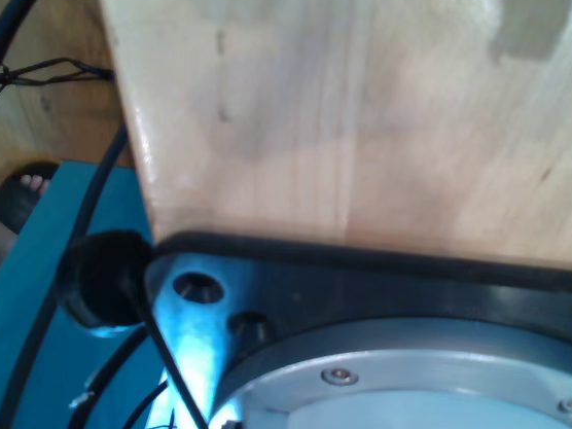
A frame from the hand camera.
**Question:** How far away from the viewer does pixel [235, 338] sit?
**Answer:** 158 millimeters

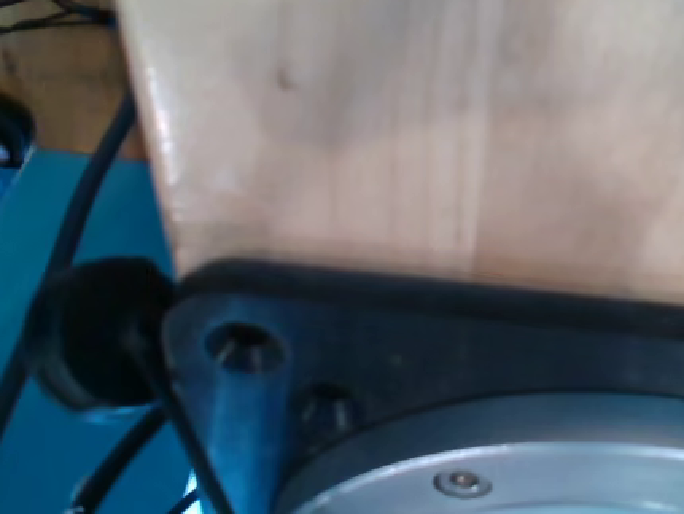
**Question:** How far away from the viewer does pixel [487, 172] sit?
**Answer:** 121 millimeters

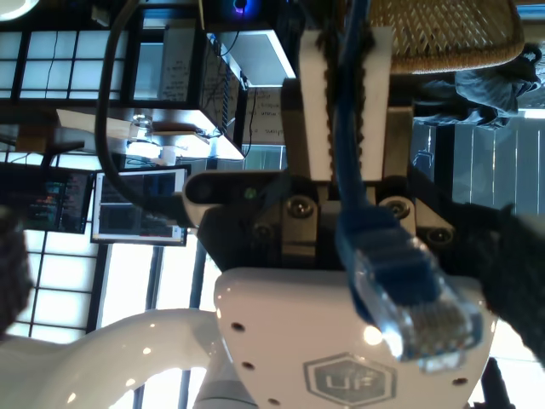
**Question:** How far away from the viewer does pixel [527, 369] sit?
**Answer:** 2807 millimeters

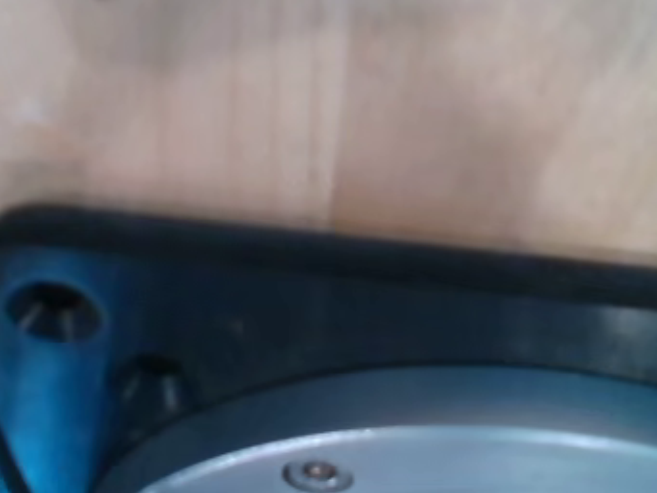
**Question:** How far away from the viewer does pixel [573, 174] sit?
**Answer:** 128 millimeters

